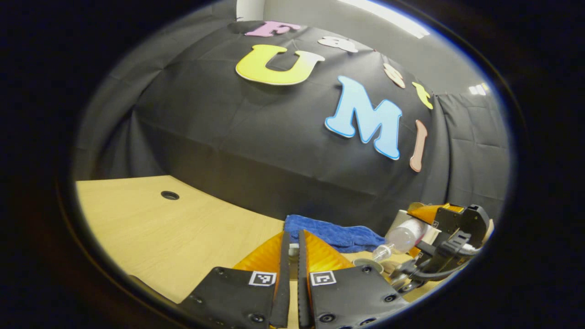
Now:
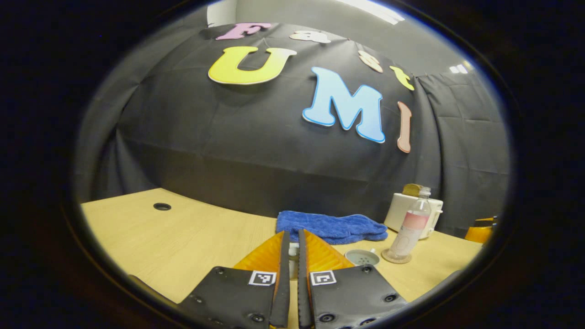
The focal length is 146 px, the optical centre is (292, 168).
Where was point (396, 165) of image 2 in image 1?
[405, 183]
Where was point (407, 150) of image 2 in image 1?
[418, 169]
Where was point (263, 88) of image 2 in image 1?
[288, 91]
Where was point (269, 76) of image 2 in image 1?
[297, 79]
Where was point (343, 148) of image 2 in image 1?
[359, 161]
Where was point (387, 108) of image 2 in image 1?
[405, 126]
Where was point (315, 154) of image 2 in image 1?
[331, 163]
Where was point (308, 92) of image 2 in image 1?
[332, 100]
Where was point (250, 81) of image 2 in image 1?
[278, 81]
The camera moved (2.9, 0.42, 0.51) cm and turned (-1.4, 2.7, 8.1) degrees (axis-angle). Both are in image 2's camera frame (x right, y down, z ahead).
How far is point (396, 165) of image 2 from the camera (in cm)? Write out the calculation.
In image 1: (405, 183)
Lens distortion: too large to triangulate
Estimated depth ≈ 56.7 cm
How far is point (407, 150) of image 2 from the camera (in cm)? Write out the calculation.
In image 1: (418, 169)
Lens distortion: too large to triangulate
Estimated depth ≈ 58.8 cm
